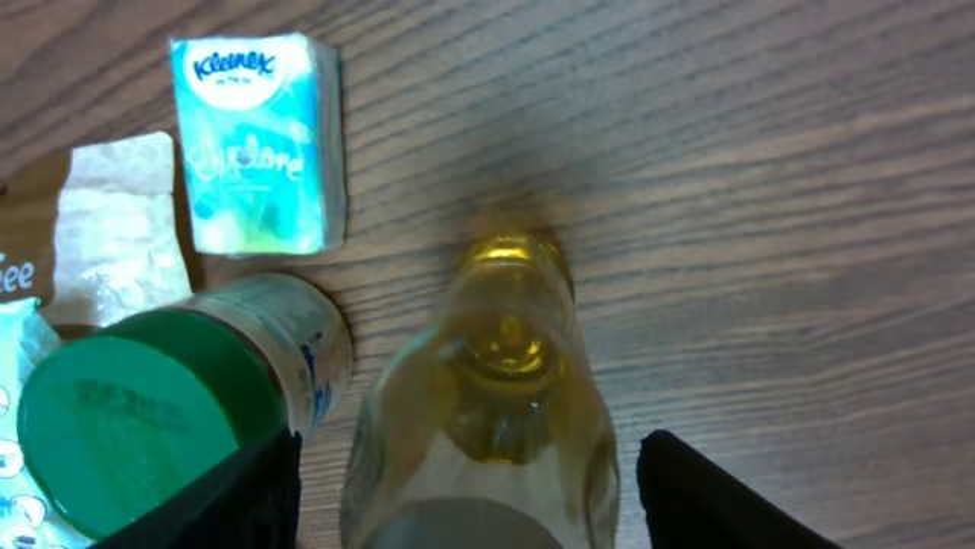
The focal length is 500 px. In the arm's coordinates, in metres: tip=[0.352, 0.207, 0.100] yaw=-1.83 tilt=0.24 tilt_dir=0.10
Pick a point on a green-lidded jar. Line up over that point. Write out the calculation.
Green-lidded jar: pixel (171, 389)
Where the gripper would land: (506, 304)
Error right in the picture ≈ -0.083 m
Error up in the picture ≈ -0.003 m
Picture right, in the arm's axes = (cos(yaw), sin(yaw)) = (cos(-1.83), sin(-1.83)) = (-0.256, -0.967)
Picture up, in the arm's axes = (-sin(yaw), cos(yaw)) = (0.967, -0.256)
Move = error right * picture right + error up * picture up = -0.083 * (-0.256, -0.967) + (-0.003) * (0.967, -0.256) = (0.018, 0.081) m
Goal = tip + move = (0.352, 0.207) + (0.018, 0.081) = (0.370, 0.288) m
Length of the move = sqrt(0.018^2 + 0.081^2) = 0.083 m
Lined up before the move (within 0.02 m)? 0.083 >= 0.02, so no
